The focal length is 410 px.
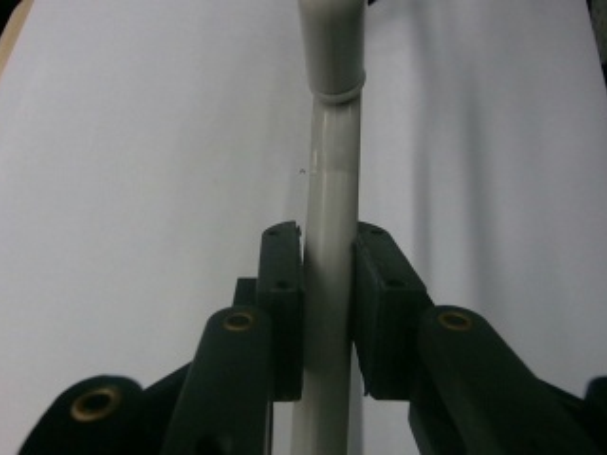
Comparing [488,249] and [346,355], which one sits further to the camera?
[488,249]

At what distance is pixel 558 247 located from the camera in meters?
0.17

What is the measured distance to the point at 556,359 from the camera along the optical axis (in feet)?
0.50

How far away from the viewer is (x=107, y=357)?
0.23 m

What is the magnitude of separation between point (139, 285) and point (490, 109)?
211 mm

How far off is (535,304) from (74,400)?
0.16 m

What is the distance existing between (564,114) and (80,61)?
0.38 metres

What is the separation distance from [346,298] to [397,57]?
0.18 meters

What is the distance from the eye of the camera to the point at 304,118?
0.24m

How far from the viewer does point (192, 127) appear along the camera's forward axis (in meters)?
0.28

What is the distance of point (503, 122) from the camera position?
0.20 meters

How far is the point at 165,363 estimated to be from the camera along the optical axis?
0.696 ft

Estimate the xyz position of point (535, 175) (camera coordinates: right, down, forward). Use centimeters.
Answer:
(10.0, -2.2, 18.0)

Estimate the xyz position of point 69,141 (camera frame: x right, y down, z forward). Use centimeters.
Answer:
(-18.9, -7.0, 32.4)

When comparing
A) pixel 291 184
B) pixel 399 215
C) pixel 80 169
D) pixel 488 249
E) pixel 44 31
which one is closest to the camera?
pixel 488 249

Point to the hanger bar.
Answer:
[329,275]

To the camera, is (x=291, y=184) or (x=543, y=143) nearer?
(x=543, y=143)

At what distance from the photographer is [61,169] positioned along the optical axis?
313 millimetres
